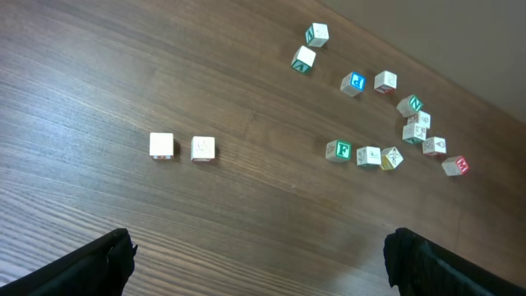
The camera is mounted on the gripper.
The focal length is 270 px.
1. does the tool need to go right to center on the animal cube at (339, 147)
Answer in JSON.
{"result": true}
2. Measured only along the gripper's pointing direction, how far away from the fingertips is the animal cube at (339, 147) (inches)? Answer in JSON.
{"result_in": 13.1}
